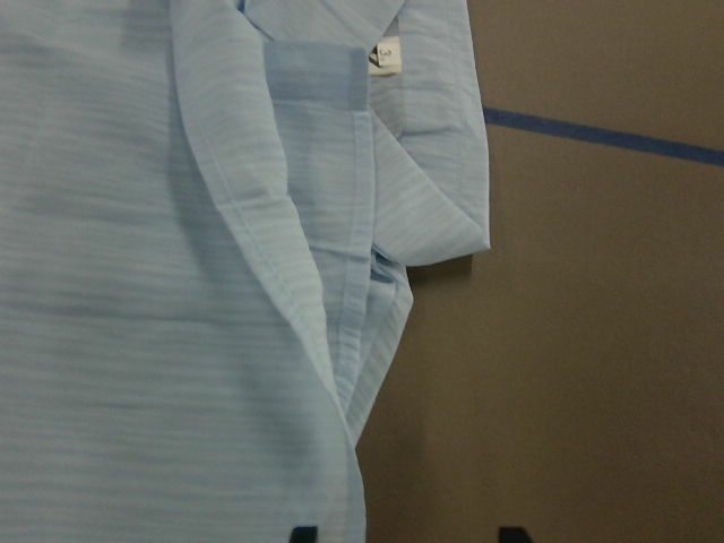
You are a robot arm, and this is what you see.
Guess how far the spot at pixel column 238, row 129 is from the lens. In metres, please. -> 0.230 metres
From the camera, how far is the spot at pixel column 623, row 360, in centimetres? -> 23.0 centimetres
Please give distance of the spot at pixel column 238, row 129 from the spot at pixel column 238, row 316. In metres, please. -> 0.083 metres
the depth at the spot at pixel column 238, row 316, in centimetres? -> 20.9 centimetres
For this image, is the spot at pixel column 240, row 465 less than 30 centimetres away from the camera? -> yes
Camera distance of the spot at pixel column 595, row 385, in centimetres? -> 22.3 centimetres
